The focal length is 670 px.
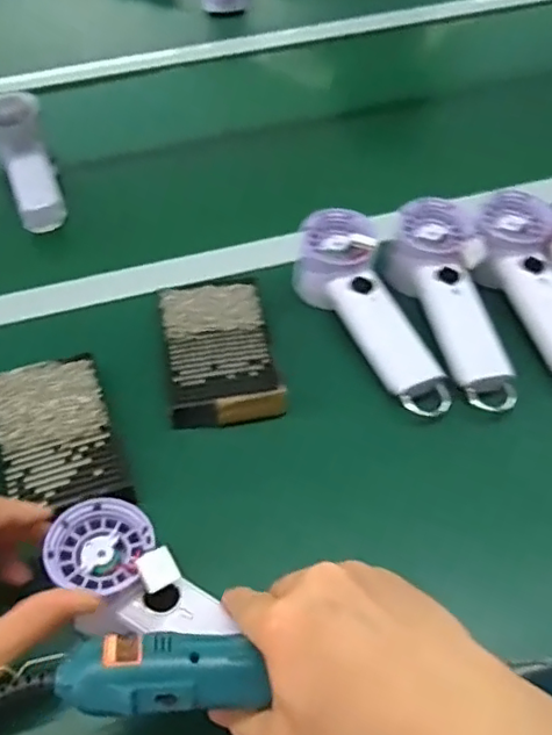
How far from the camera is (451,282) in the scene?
0.56m

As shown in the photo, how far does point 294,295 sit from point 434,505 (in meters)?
0.21

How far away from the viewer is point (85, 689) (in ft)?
0.98

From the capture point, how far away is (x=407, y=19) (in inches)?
44.50

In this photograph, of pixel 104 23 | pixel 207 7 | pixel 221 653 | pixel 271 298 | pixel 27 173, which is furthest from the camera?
pixel 104 23

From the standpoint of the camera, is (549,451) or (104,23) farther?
(104,23)

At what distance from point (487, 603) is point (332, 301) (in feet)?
0.91

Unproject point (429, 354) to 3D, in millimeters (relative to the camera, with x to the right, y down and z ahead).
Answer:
(118, -9, 526)

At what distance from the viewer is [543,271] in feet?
1.89

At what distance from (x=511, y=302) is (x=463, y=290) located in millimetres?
46

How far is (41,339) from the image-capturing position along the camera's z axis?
0.61 metres

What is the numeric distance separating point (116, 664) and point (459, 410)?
0.33 meters

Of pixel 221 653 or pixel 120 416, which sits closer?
pixel 221 653

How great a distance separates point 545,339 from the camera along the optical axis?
1.788 ft

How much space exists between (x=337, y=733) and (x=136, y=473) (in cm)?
30.8

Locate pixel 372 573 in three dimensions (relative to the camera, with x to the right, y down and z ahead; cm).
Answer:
(4.6, 9.9, 31.8)

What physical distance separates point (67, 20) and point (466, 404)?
3.388ft

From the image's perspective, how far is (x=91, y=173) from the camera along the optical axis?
776 mm

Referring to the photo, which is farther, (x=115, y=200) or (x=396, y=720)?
(x=115, y=200)

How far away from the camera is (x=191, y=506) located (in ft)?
1.80

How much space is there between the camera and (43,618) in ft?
1.11

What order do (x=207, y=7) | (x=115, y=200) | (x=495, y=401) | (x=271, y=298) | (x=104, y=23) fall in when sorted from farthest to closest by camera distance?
(x=104, y=23) → (x=207, y=7) → (x=115, y=200) → (x=271, y=298) → (x=495, y=401)

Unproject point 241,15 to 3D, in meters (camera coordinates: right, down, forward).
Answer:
(-0.057, -0.554, 1.095)
